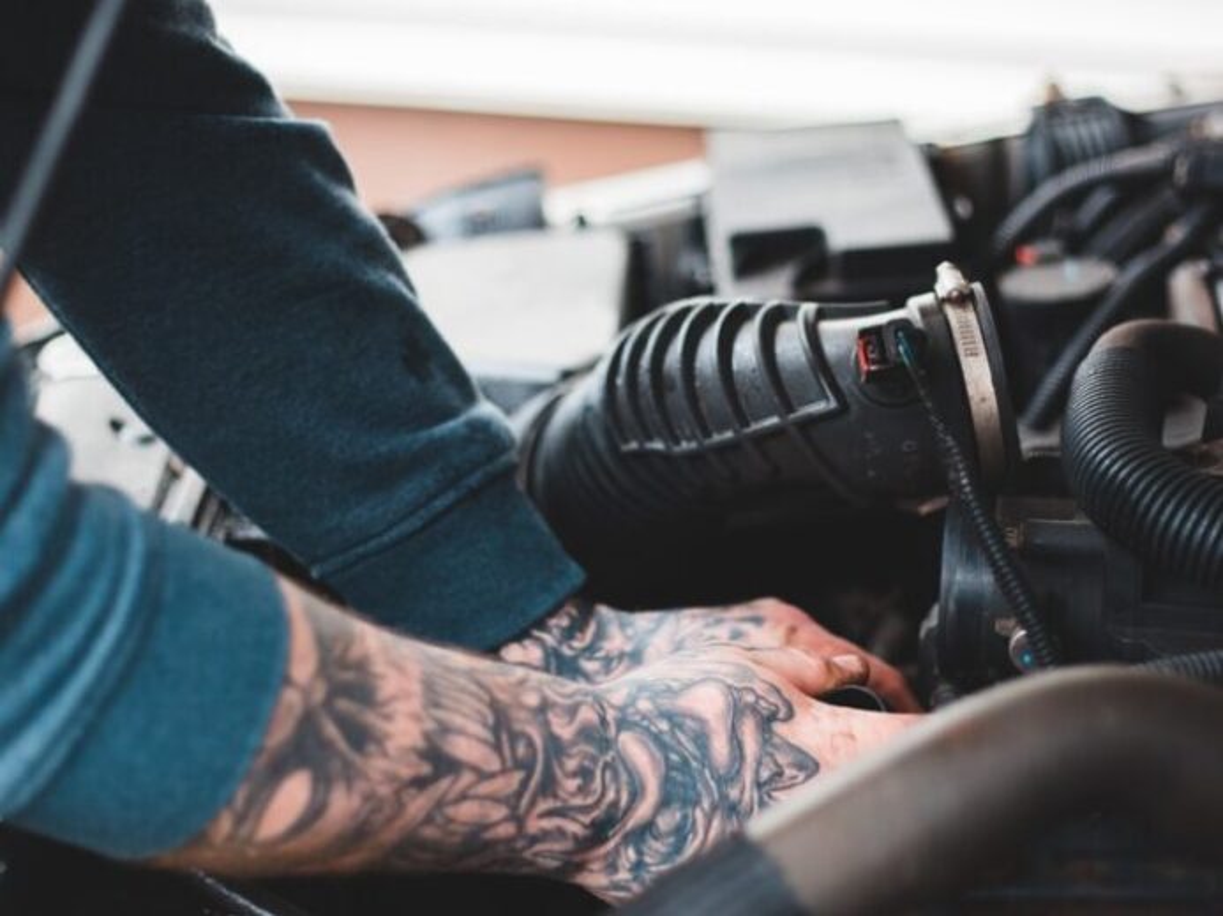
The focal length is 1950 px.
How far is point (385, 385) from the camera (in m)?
0.895
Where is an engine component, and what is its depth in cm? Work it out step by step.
Pixel: (761, 420)
Opposite edges: (528, 477), (997, 360)
Size in pixels = √((997 - 528)² + (477 - 360)²) = 483 px
True size ≈ 23.2 cm
Distance = focal length × true size / size in pixels = 1950 × 23.2 / 483 = 93.7 cm
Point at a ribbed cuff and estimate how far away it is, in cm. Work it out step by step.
Pixel: (175, 708)
Opposite edges: (105, 849), (249, 560)
Size in pixels = √((249 - 105)² + (849 - 560)²) = 323 px
True size ≈ 10.9 cm
Distance = focal length × true size / size in pixels = 1950 × 10.9 / 323 = 65.8 cm
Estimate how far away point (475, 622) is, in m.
0.897
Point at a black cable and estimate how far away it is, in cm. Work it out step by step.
Pixel: (982, 516)
Opposite edges: (897, 332), (1049, 664)
Size in pixels = √((1049 - 897)² + (664 - 332)²) = 365 px
True size ≈ 14.8 cm
Distance = focal length × true size / size in pixels = 1950 × 14.8 / 365 = 79.1 cm
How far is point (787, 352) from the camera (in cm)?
90.9
